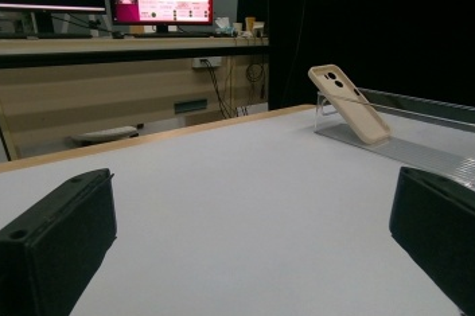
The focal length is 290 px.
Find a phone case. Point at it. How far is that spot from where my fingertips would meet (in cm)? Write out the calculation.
Where the fingertips would meet: pixel (246, 180), depth ≈ 11.4 cm
Phone case: pixel (347, 102), depth ≈ 49.5 cm
Forward = object depth − fingertip depth = 49.5 − 11.4 = 38.1 cm
Right of the fingertips ≈ 20.5 cm
Down from the fingertips ≈ -10.7 cm
Total distance = √(forward² + right² + down²) = √(38.1² + 20.5² + (-10.7)²) = 44.6 cm
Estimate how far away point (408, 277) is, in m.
0.22
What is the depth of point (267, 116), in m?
0.70
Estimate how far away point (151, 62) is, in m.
1.47
